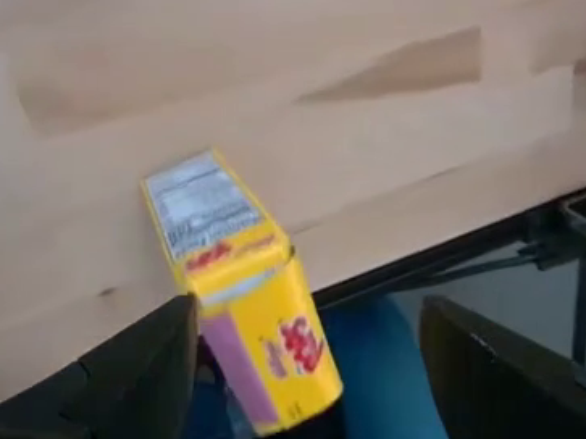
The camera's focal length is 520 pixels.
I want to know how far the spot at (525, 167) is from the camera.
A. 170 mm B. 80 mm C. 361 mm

C

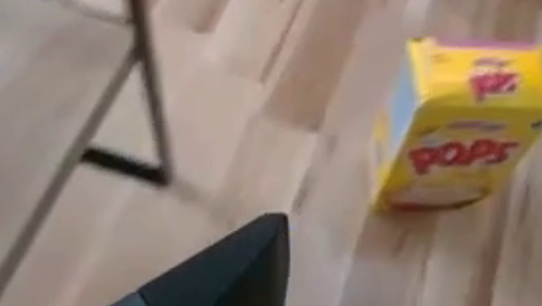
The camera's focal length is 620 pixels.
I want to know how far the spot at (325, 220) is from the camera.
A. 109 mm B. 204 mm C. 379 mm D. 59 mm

C

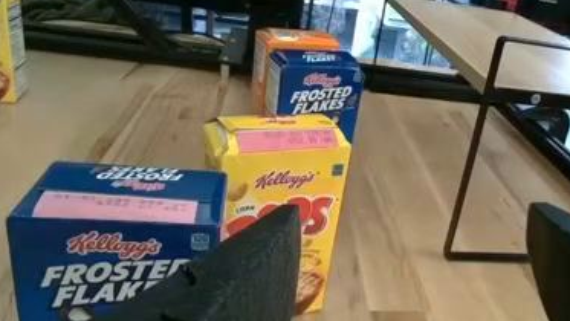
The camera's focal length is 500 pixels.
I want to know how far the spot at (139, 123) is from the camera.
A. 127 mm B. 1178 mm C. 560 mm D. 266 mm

C

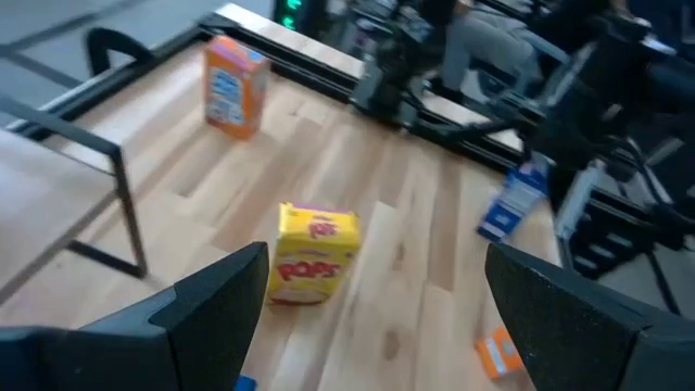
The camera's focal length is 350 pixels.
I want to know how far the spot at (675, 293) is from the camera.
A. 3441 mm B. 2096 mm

B

